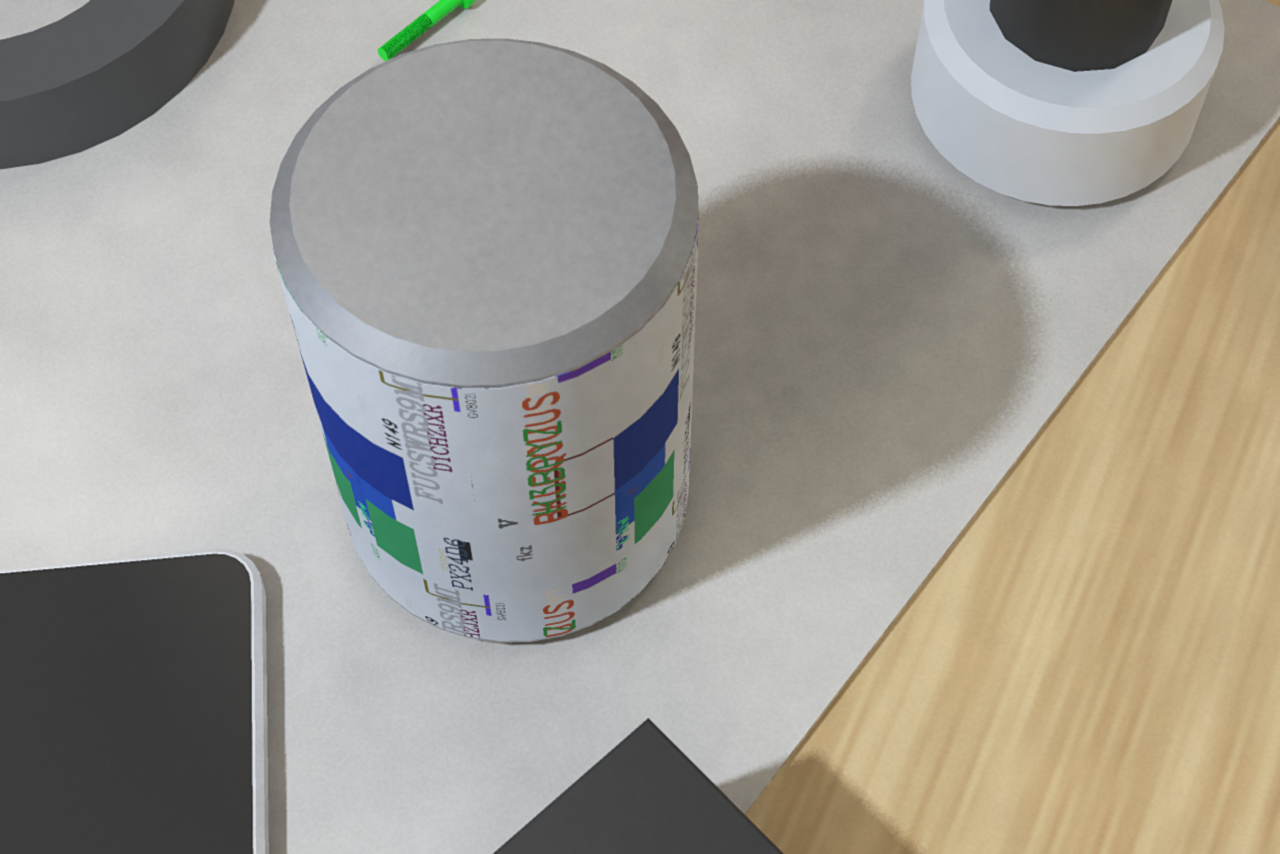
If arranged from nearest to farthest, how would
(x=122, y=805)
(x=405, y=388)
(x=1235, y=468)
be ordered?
1. (x=405, y=388)
2. (x=122, y=805)
3. (x=1235, y=468)

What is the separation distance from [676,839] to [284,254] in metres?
0.121

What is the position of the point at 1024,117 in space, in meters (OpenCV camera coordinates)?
(0.086, -0.069, 0.456)

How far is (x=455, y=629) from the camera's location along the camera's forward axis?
42.0cm

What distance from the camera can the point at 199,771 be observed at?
1.323 ft

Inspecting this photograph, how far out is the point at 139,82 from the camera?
485 millimetres

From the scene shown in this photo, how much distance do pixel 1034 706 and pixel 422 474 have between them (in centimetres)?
14.2

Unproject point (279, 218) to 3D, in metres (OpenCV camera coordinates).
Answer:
(-0.062, -0.036, 0.348)

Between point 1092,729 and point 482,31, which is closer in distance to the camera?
point 1092,729

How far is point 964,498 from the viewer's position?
0.443 metres

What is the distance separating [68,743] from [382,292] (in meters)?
0.130

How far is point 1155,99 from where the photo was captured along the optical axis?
455mm

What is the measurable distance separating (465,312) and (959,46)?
0.574 ft

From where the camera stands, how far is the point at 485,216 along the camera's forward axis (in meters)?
0.346

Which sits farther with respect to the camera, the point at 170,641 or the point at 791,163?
the point at 791,163

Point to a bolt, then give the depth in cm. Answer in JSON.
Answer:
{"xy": [420, 26], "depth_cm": 50.4}

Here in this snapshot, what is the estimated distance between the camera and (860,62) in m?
0.505

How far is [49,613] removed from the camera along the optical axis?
1.380 ft
